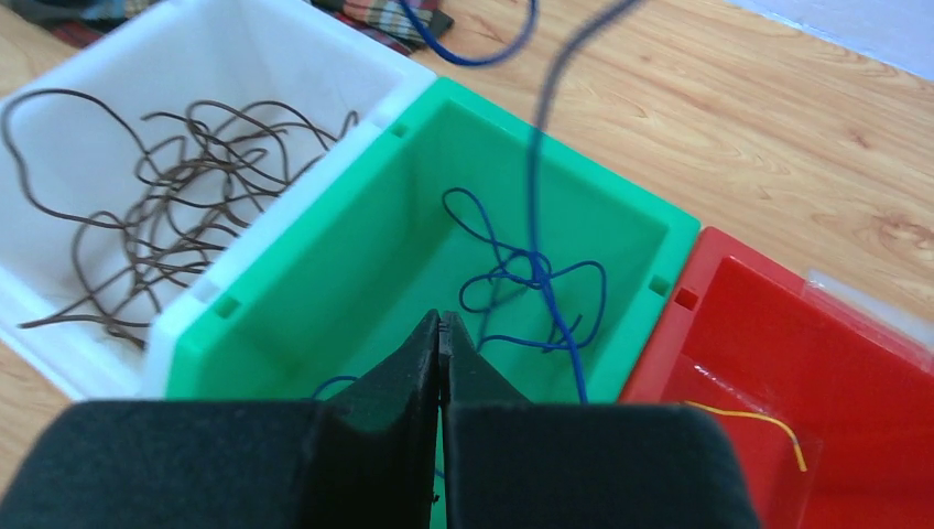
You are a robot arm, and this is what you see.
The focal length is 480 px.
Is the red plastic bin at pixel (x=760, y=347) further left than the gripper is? no
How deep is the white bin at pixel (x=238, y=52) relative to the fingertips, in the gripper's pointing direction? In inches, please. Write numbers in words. six inches
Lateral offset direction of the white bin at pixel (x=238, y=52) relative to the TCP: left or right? left
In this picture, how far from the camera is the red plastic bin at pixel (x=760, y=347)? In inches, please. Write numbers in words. eight inches
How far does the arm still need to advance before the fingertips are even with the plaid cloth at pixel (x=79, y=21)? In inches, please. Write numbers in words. eight inches
